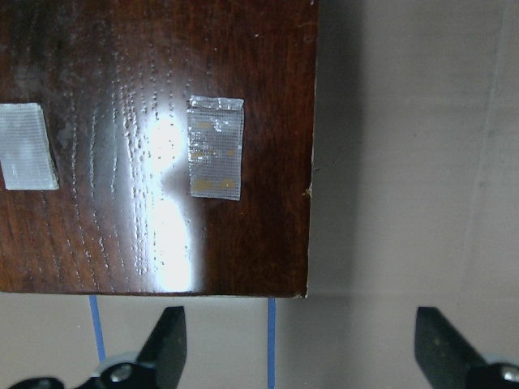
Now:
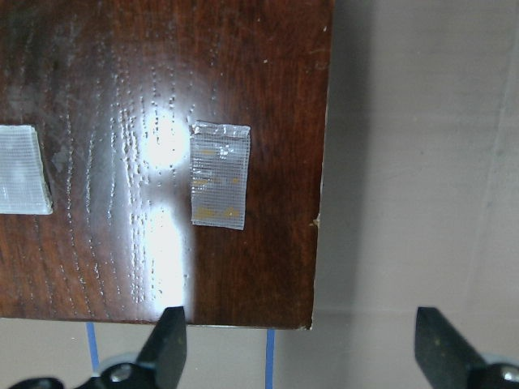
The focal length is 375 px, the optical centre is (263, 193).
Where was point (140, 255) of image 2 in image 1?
[142, 228]
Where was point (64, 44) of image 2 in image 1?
[67, 23]
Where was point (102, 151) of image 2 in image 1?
[104, 127]
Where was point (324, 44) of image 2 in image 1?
[312, 17]
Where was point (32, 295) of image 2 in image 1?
[41, 269]
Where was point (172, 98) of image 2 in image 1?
[169, 74]
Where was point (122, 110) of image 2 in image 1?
[123, 87]
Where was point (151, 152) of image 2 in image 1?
[150, 127]
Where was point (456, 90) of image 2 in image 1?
[447, 72]
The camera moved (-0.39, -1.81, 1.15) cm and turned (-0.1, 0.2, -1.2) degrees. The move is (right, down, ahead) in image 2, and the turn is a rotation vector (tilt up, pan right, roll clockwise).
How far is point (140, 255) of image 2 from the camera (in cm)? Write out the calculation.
Same point in image 1: (142, 228)
Lens distortion: small
Corrected for the turn = (142, 228) rotated by (0.1, -0.2, 1.2) degrees = (140, 225)
Disparity in y = 225 - 255 = -30 px
Pixels from centre = 225 - 193 = 32 px
Depth = (focal length × move down - pixels from centre × move ahead) / disparity = (375 × (-1.81) - 32 × 1.15) / (-30) = (-678.75 - 36.8) / (-30) = -715.55 / (-30) = 23.9 cm
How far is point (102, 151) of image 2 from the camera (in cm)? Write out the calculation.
Same point in image 1: (104, 127)
Lens distortion: small
Corrected for the turn = (104, 127) rotated by (0.1, -0.2, 1.2) degrees = (104, 123)
Disparity in y = 123 - 151 = -28 px
Pixels from centre = 123 - 193 = -70 px
Depth = (focal length × move down - pixels from centre × move ahead) / disparity = (375 × (-1.81) - (-70) × 1.15) / (-28) = (-678.75 - (-80.5)) / (-28) = -598.25 / (-28) = 21.4 cm
